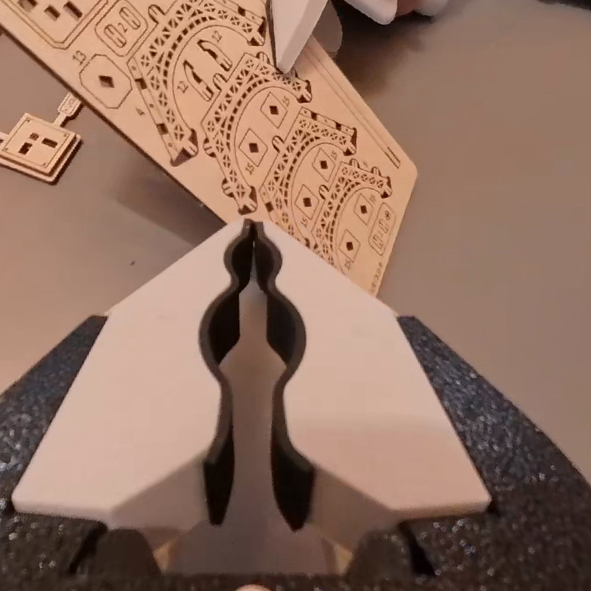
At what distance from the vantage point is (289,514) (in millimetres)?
80

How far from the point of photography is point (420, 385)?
8.5cm

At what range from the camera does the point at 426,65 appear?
0.27m

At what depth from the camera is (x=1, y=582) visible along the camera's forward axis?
55mm

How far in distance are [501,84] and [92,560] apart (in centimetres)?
29.2

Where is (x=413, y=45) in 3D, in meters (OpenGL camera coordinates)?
(0.062, 0.137, -0.271)

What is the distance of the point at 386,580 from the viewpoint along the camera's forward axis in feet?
0.19

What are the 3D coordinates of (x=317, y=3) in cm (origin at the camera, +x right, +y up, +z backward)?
(0.7, 10.3, -17.1)

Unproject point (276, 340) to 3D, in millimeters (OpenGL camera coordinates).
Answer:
(-5, -10, -113)

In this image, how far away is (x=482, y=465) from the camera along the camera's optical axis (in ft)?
0.24

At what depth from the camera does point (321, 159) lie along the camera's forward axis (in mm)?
186

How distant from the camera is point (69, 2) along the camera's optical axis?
0.13m

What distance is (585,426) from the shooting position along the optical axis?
0.21m
